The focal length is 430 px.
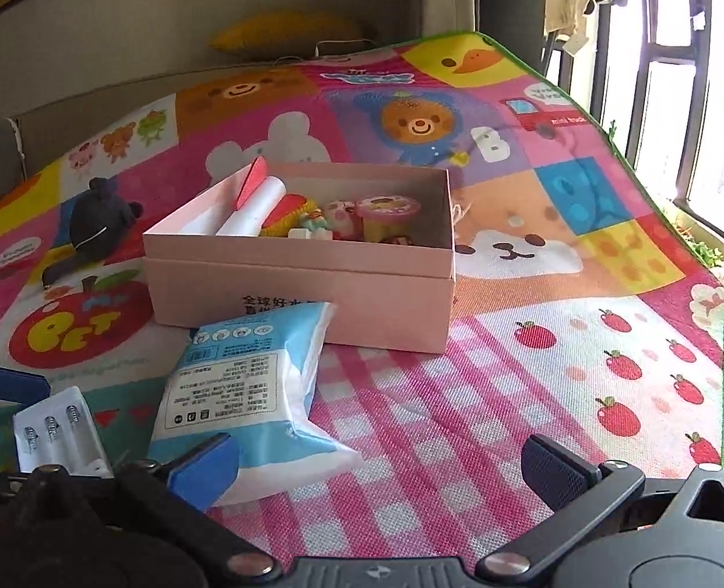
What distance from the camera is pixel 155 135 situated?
0.514 metres

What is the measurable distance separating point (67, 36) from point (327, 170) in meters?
1.487

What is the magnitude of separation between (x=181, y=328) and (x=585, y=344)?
28.0cm

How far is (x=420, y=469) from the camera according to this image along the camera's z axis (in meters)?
0.183

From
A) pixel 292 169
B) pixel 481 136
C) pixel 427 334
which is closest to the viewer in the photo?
pixel 427 334

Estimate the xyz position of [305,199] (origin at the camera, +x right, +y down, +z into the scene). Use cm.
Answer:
(-5.4, -9.0, 40.6)

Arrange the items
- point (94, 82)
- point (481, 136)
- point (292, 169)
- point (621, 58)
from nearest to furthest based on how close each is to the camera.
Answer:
1. point (292, 169)
2. point (481, 136)
3. point (94, 82)
4. point (621, 58)

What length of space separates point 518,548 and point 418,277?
0.186 metres

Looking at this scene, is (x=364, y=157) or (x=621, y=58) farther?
(x=621, y=58)

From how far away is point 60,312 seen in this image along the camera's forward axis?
0.991 feet

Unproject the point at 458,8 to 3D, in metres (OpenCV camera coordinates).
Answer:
(0.164, -0.516, 0.641)

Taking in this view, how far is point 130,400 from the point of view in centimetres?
22.0

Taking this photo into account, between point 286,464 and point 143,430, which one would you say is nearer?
point 286,464

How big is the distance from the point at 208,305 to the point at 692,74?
2897mm

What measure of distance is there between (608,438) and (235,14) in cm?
143.9

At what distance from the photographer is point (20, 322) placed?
0.948 feet

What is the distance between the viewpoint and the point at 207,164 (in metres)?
0.489

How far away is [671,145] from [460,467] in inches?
117.49

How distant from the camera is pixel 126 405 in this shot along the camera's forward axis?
216 mm

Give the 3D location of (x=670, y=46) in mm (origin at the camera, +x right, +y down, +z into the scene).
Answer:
(1924, -1654, 1917)

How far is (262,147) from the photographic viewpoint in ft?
1.599

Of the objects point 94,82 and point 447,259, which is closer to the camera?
point 447,259

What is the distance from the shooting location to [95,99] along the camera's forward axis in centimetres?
106.1
